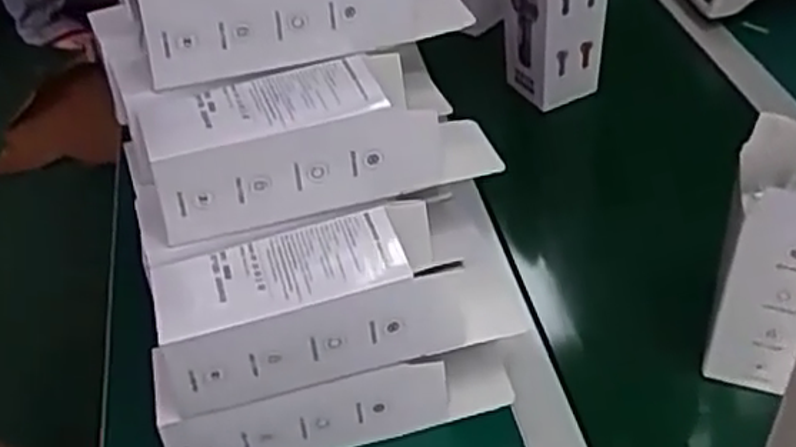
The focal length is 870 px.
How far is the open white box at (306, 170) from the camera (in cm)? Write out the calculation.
Edges: (160, 208), (484, 132)
Real size ≈ 23.7 cm
Size in the image = √((484 - 160)² + (208 - 132)²) = 333 px
Depth = focal length · real size / size in the image = 870 · 23.7 / 333 = 61.9 cm
